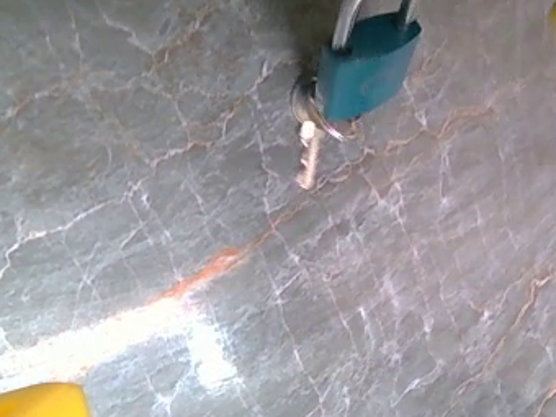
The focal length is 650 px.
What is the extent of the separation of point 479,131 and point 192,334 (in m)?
0.122

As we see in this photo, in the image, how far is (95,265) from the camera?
5.87 inches

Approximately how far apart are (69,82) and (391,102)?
9.5 cm

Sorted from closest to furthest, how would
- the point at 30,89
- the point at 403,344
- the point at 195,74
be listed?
the point at 30,89 < the point at 195,74 < the point at 403,344

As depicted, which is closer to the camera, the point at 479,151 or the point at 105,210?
the point at 105,210

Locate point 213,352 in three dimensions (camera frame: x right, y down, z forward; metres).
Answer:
(-0.016, 0.037, 0.173)

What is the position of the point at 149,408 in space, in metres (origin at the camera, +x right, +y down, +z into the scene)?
(-0.031, 0.049, 0.165)

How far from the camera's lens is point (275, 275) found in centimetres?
18.0

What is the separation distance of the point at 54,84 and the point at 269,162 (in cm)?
5.7

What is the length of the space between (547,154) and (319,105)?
0.132 meters

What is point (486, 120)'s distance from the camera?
223 millimetres

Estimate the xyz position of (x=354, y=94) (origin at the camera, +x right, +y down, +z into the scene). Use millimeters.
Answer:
(19, -28, 157)

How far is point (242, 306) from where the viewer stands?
0.176 m

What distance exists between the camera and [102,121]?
0.468ft

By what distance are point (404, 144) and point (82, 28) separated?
10.4 cm

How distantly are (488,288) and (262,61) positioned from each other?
137mm

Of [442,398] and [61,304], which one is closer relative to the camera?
[61,304]

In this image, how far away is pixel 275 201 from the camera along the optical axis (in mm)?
175

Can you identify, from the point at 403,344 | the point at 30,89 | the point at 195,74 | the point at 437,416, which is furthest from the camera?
the point at 437,416

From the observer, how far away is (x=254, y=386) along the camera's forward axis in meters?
0.184

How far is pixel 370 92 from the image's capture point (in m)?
0.159

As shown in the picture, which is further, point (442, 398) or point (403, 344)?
point (442, 398)

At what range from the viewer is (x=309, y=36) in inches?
6.66
